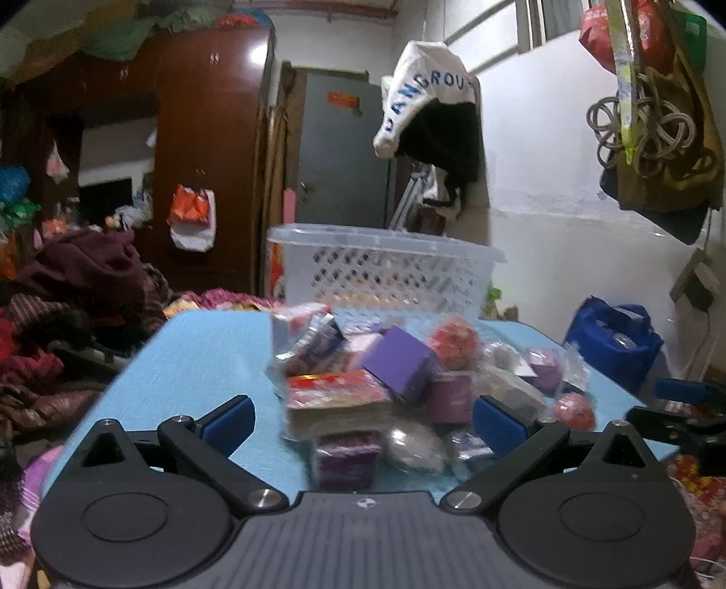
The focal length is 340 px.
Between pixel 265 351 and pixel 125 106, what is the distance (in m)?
2.945

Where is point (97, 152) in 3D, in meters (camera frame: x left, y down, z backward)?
(2.547, -1.636, -2.174)

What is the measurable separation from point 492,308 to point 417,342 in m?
1.014

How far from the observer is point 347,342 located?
27.5 cm

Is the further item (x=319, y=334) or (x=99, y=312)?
(x=99, y=312)

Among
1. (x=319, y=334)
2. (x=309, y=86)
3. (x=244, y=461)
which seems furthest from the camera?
(x=309, y=86)

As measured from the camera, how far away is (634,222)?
63.3cm

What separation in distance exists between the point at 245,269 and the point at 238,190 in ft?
1.962

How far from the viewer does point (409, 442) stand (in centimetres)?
21.8

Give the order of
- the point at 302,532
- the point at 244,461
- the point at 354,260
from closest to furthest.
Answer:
1. the point at 302,532
2. the point at 244,461
3. the point at 354,260

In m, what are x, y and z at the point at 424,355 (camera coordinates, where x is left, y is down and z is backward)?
(-0.041, 0.023, -0.226)

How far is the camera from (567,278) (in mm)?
906

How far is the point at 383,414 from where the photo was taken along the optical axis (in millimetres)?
198

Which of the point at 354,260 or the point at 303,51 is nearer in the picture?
the point at 354,260

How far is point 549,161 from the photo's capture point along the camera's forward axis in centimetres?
92.6

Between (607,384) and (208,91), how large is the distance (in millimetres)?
2770

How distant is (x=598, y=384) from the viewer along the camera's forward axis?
36.4 cm

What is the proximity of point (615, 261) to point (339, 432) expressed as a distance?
892mm

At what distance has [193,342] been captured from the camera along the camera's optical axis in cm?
37.3

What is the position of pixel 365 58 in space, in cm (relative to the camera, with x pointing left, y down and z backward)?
(-1.9, -248.0, -246.7)

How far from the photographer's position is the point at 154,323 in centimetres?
87.1

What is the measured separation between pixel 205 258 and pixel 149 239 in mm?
506

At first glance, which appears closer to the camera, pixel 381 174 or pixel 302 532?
pixel 302 532
